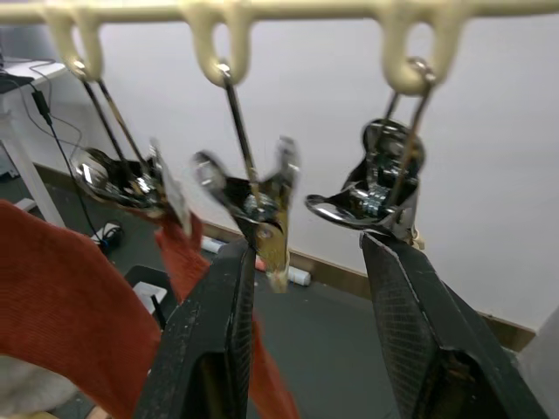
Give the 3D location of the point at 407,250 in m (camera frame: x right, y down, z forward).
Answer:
(0.031, 0.011, 0.082)

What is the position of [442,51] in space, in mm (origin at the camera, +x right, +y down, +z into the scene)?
(33, -31, 69)

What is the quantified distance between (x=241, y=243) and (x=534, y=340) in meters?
1.05

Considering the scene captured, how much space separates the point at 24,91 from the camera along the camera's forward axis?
0.92m

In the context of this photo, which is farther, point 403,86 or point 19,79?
point 19,79

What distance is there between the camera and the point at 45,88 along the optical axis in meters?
0.96

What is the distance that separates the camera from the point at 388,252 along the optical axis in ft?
0.28

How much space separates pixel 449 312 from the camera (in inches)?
2.57

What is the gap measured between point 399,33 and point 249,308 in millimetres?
68

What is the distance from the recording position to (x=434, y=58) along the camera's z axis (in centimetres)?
7.0

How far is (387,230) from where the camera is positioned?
0.327 ft

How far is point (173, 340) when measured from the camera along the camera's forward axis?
0.208 ft

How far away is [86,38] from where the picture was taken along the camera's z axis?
8.5 centimetres

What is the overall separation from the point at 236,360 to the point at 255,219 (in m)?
0.04

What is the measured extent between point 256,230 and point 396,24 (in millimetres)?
59

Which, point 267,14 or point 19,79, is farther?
point 19,79

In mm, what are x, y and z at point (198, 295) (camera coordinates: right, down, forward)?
(-17, 19, 73)

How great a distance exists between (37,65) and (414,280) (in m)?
1.25

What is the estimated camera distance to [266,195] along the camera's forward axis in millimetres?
96

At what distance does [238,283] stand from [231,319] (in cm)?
1.1
